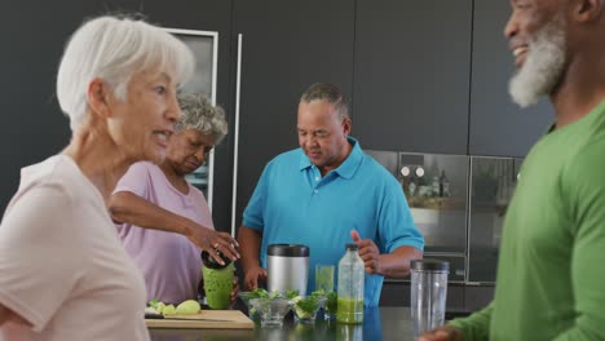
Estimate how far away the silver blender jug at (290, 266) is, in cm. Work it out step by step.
Edges: (284, 244), (284, 295)
Actual span ~ 15.2 cm
Span in the image = 295 - 244 = 51 px
Focal length ~ 800 px
Distance = focal length * actual span / span in the image = 800 * 15.2 / 51 = 238.4 cm
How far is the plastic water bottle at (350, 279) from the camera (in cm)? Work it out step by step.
Edges: (352, 243), (349, 324)
Actual span ~ 22.9 cm
Span in the image = sqrt((352 - 349)**2 + (324 - 243)**2) = 81 px
Distance = focal length * actual span / span in the image = 800 * 22.9 / 81 = 226.2 cm
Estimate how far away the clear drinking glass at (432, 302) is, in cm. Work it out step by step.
Edges: (429, 259), (429, 330)
Actual span ~ 19.6 cm
Span in the image = 330 - 259 = 71 px
Distance = focal length * actual span / span in the image = 800 * 19.6 / 71 = 220.8 cm
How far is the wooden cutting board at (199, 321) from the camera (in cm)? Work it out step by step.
Edges: (145, 319), (251, 319)
Actual span ~ 28.4 cm
Span in the image = 251 - 145 = 106 px
Distance = focal length * actual span / span in the image = 800 * 28.4 / 106 = 214.3 cm
